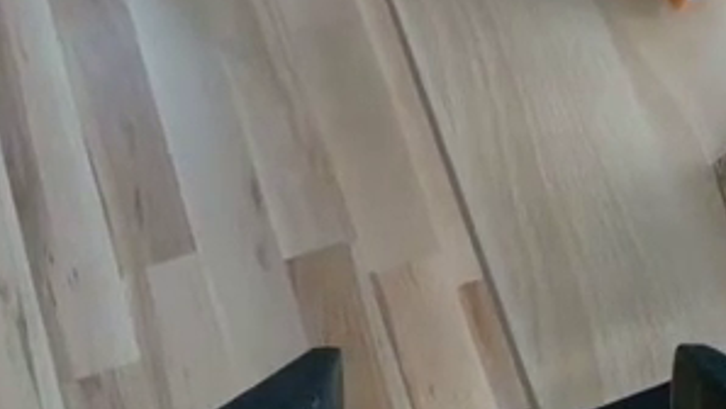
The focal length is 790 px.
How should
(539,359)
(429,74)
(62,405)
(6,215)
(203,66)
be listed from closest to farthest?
1. (539,359)
2. (429,74)
3. (62,405)
4. (6,215)
5. (203,66)

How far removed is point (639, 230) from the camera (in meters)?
0.323

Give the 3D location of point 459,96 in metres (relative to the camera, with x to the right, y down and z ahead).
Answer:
(0.041, -0.046, 0.335)

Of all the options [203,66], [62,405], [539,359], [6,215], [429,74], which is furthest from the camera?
[203,66]

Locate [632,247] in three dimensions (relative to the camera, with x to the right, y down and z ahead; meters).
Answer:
(0.113, 0.018, 0.320)

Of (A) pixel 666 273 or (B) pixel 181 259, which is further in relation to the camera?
(B) pixel 181 259

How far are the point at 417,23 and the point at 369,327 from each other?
185 mm

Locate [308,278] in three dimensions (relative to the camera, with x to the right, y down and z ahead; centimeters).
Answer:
(-3.0, 4.3, 45.9)

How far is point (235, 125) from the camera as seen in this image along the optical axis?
1.585 ft

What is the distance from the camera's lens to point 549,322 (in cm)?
30.9

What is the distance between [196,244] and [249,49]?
0.412 feet

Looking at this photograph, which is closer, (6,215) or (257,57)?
(6,215)

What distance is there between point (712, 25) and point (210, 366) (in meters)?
0.311

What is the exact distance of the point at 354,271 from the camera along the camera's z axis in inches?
18.17

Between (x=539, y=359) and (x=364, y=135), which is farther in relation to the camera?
(x=364, y=135)

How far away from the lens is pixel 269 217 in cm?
46.8

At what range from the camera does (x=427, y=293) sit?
0.460 meters

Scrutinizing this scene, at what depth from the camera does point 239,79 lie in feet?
1.612

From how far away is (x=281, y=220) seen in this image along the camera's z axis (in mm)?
468

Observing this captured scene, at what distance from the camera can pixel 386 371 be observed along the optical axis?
17.55 inches

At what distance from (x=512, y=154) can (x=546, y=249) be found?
0.043m

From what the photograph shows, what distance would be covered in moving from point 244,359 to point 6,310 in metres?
0.130

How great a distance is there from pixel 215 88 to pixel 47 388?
193 mm
